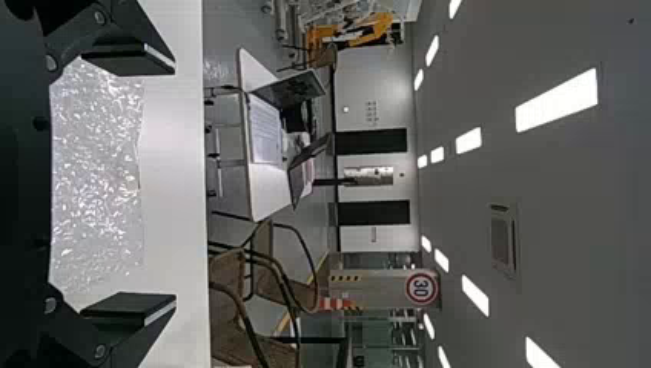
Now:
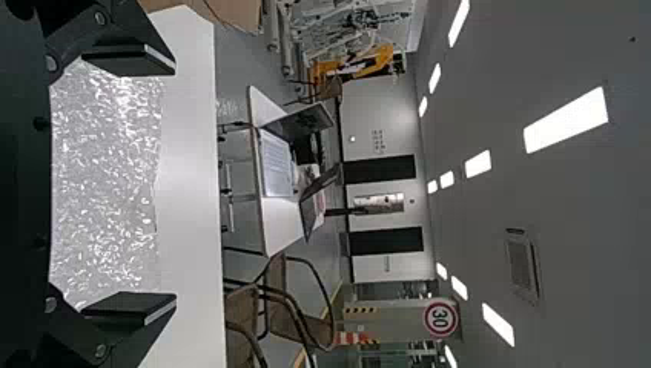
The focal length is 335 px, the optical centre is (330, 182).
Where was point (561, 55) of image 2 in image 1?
[559, 34]
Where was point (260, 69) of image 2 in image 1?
[253, 32]
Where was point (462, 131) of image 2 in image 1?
[456, 106]
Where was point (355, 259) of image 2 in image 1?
[343, 229]
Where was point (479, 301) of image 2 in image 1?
[460, 273]
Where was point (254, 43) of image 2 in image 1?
[247, 4]
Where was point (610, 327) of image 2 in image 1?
[577, 300]
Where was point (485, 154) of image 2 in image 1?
[477, 131]
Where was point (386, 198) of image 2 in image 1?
[376, 170]
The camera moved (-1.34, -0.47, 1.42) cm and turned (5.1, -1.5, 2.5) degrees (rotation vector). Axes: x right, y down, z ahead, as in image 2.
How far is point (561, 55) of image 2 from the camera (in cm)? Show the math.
Same point in image 1: (559, 34)
Lens distortion: small
Without the rotation = (559, 34) rotated by (-5.1, 1.5, -2.5) degrees = (558, 56)
Parallax in x = 558 − 561 = -3 px, too small to triangulate
Depth by eye ≈ 273.3 cm
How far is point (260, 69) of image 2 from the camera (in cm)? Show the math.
Same point in image 1: (253, 32)
Lens distortion: small
Without the rotation = (253, 32) rotated by (-5.1, 1.5, -2.5) degrees = (259, 70)
Parallax in x = 259 − 260 = -1 px, too small to triangulate
Depth by eye ≈ 347.1 cm
